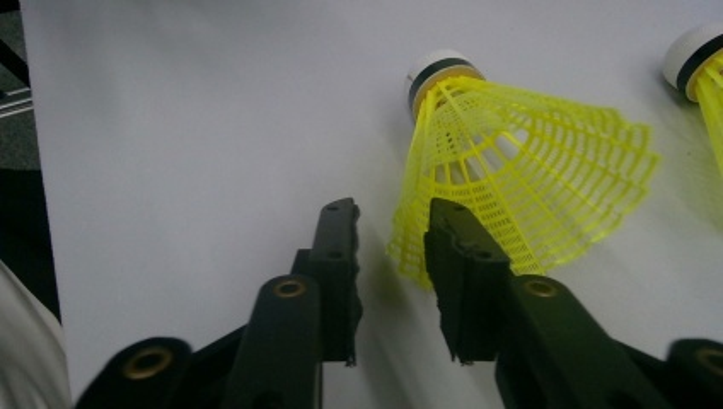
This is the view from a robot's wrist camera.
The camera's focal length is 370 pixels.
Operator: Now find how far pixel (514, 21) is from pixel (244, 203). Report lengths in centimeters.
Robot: 14.8 centimeters.
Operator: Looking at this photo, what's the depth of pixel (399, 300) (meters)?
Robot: 0.112 meters.
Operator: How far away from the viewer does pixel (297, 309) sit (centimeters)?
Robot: 6.1 centimeters.
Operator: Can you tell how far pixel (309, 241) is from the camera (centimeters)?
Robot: 11.9 centimeters.
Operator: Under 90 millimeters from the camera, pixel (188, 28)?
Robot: No.
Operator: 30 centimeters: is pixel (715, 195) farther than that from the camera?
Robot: No.
